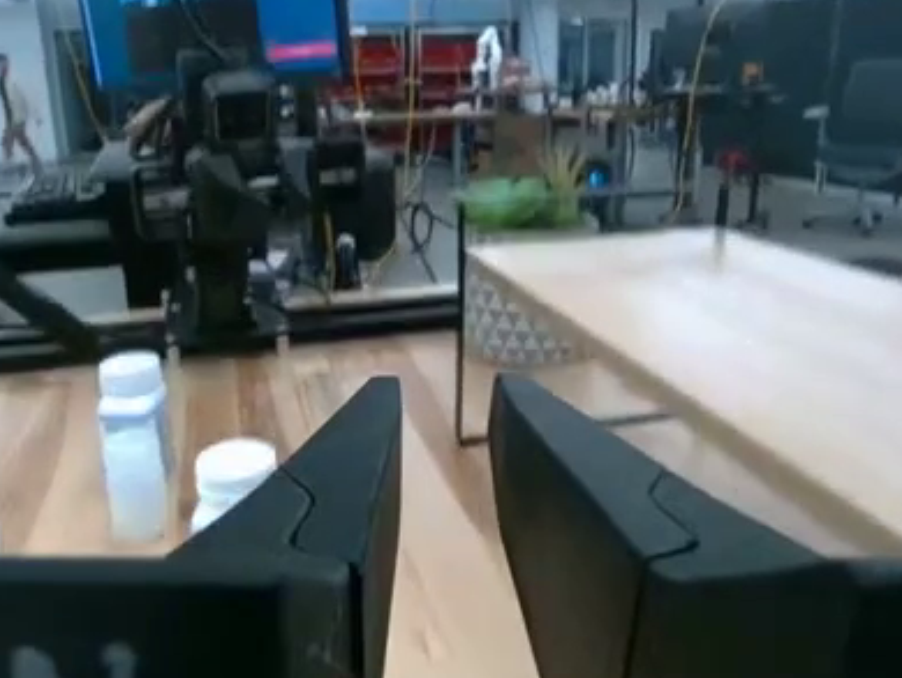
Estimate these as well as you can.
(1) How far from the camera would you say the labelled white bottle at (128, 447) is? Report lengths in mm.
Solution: 454 mm
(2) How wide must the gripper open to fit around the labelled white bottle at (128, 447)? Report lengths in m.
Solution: 0.034 m
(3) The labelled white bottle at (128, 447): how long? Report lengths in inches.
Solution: 2.7 in
